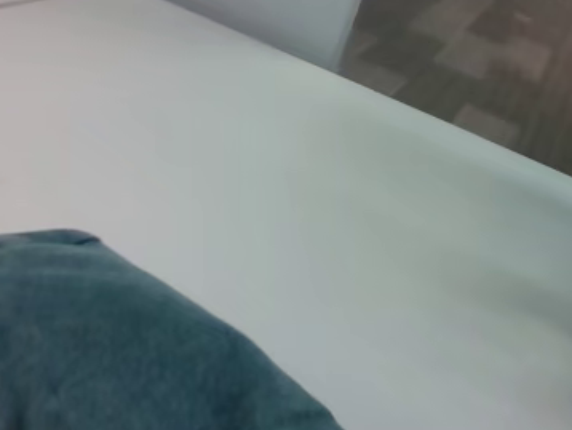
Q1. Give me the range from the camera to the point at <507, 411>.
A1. 17.1in

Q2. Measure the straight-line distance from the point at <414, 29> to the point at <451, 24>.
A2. 13.3in

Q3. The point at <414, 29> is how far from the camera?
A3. 155.8in

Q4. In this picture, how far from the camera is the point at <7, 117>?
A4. 21.5in

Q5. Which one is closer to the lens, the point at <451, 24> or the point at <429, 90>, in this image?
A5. the point at <429, 90>

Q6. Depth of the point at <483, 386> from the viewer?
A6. 17.6in

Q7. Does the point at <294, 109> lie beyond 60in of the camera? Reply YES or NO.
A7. NO

